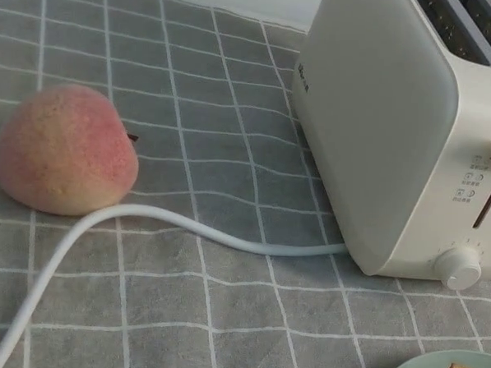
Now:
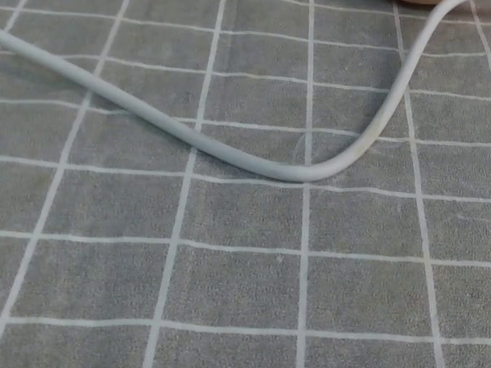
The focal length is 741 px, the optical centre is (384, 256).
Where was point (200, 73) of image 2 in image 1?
out of view
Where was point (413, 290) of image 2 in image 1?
out of view
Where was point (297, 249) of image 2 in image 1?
out of view
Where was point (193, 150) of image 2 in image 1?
out of view
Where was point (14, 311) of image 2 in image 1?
out of view
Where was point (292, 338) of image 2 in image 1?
out of view
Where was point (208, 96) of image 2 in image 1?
out of view
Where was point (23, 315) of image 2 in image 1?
out of view
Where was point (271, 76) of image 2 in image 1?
out of view
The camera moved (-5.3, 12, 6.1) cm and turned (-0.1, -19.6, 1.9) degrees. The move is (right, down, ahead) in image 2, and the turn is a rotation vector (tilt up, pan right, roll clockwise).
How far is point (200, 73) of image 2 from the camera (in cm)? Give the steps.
Match in image 1: out of view, so can't triangulate
Depth by eye ≈ 33.5 cm
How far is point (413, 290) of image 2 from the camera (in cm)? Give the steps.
Match in image 1: out of view, so can't triangulate
Depth by eye ≈ 27.0 cm
